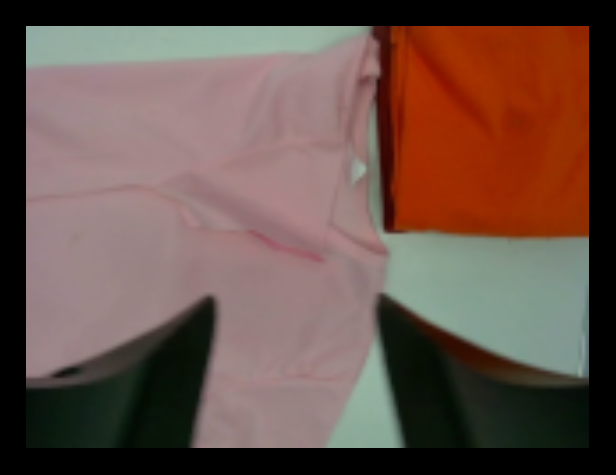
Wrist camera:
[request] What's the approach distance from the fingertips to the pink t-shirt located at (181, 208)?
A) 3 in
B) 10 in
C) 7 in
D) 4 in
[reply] C
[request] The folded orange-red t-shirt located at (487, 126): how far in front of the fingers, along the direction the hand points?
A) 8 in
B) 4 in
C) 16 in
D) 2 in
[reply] A
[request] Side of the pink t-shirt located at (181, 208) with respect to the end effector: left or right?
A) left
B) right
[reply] A
